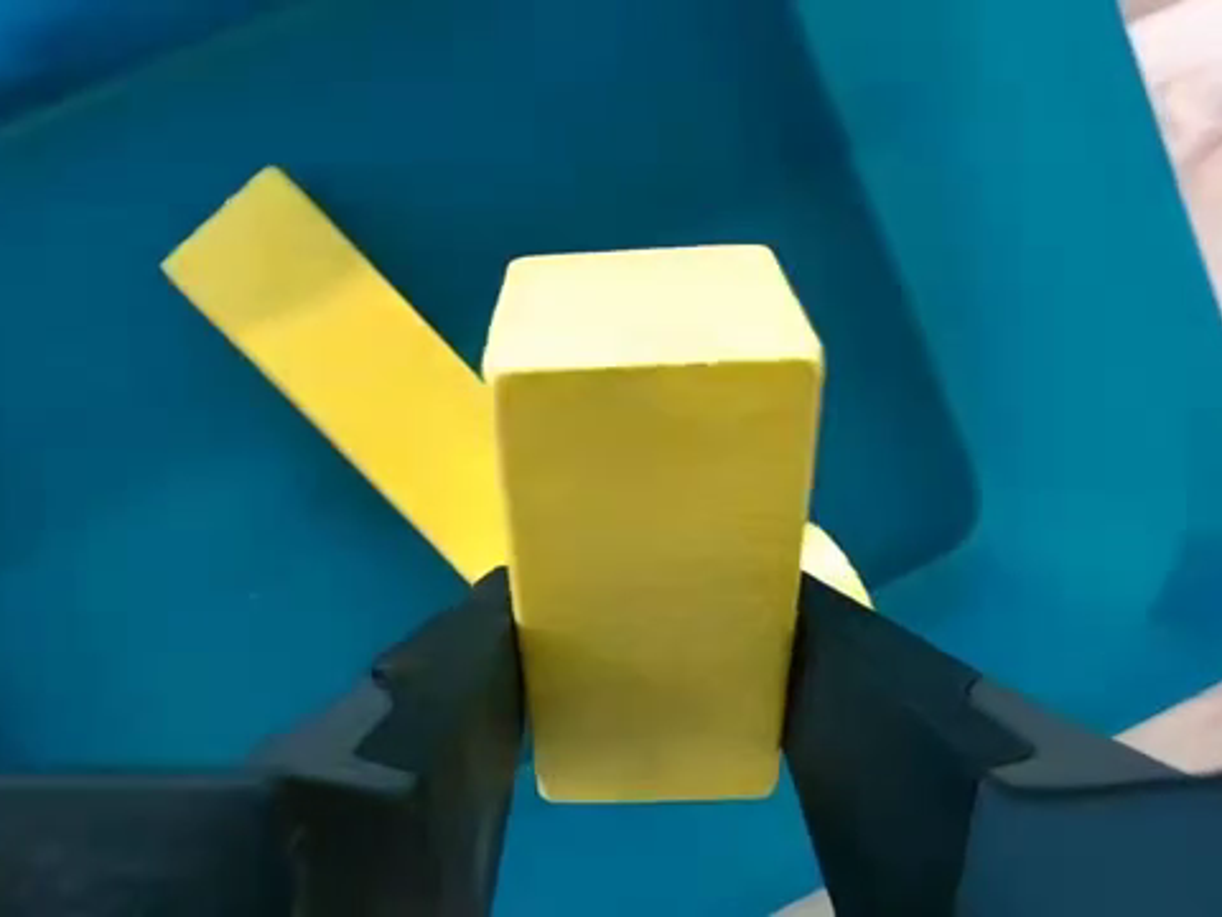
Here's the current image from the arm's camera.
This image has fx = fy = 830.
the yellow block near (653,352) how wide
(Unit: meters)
Maybe 0.028m.
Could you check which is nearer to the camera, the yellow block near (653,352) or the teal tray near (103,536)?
Closer: the yellow block
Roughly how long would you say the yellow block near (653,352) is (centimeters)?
It's about 6.4cm long.
